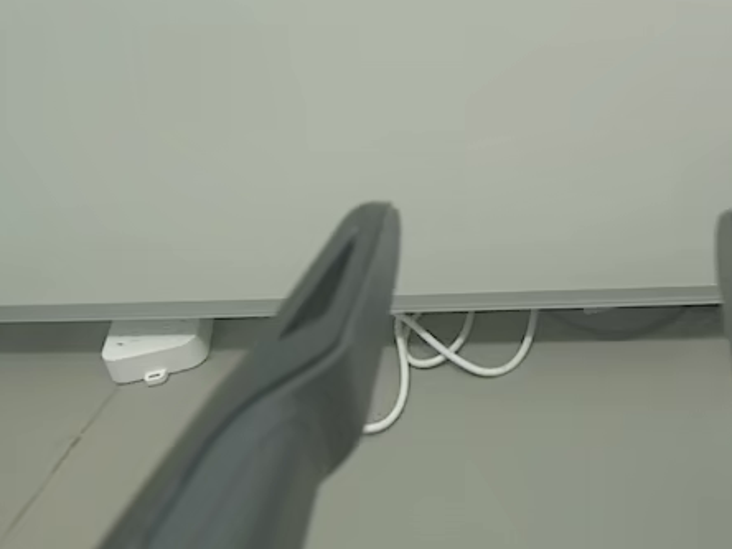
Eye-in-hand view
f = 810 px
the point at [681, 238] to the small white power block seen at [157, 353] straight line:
51.5 centimeters
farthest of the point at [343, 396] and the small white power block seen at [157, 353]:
the small white power block seen at [157, 353]
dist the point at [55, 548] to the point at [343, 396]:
71.3 centimeters
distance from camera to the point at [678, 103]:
54.8 centimeters
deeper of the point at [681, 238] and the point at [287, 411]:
the point at [681, 238]
